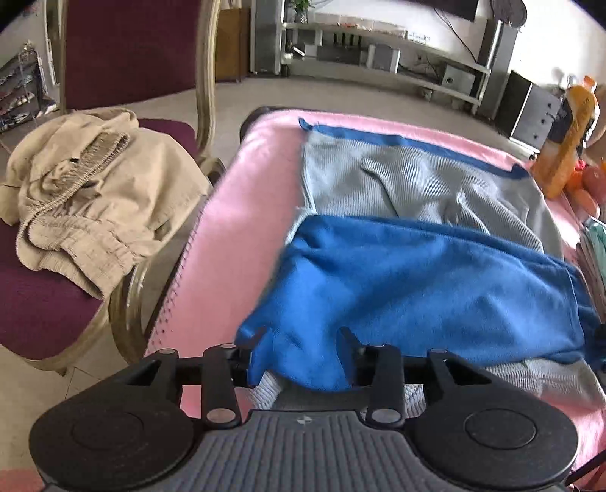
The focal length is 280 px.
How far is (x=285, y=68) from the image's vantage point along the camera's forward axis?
71.21 inches

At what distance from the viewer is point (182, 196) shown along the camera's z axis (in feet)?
0.80

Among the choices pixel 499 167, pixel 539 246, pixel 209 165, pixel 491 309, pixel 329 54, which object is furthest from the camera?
pixel 329 54

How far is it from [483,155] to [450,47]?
202.1cm

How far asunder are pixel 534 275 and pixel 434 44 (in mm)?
2314

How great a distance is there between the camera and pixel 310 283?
212 millimetres

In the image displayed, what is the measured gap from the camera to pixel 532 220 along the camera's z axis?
0.32m

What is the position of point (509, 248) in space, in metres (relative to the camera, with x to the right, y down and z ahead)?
(0.226, -0.021, 0.253)

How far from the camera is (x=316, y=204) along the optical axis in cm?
28.7

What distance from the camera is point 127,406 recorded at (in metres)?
0.06

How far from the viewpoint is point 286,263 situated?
21.5cm

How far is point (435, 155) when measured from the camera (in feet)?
1.26

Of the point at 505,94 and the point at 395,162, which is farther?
the point at 505,94

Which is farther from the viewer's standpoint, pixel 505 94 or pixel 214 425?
pixel 505 94

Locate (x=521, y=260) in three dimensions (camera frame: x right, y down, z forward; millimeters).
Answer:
(244, -8, 250)

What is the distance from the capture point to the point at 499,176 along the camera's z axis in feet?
1.30

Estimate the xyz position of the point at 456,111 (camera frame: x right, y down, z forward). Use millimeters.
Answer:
(1251, -1297, 1829)

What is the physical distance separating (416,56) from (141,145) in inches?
91.98

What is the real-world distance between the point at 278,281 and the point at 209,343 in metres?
0.07

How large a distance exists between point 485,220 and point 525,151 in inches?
87.72

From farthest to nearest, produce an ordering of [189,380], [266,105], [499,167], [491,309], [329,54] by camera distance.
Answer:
[329,54] → [266,105] → [499,167] → [491,309] → [189,380]

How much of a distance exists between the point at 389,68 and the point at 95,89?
2.02m

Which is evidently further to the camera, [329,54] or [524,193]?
[329,54]
